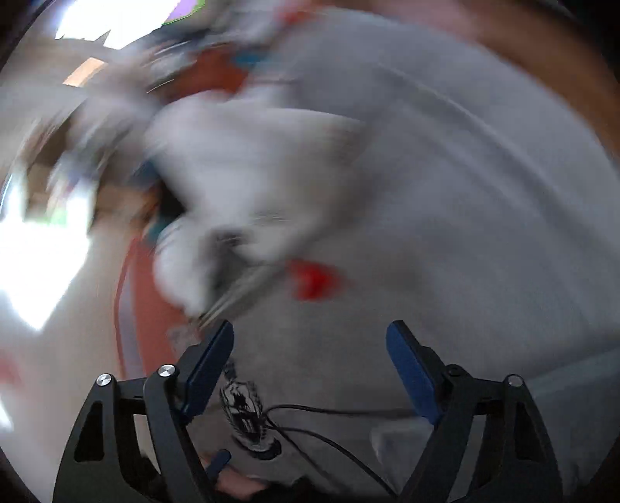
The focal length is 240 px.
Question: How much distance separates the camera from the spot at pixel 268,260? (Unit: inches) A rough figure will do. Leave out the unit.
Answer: 11

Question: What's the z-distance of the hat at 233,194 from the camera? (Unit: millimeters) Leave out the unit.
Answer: 232

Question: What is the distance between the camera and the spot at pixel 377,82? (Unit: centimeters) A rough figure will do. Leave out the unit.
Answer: 20

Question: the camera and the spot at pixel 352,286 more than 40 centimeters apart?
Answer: no

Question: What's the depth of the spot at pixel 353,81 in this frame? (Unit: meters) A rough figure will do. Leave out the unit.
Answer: 0.22

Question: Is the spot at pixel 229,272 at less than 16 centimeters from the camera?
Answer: no

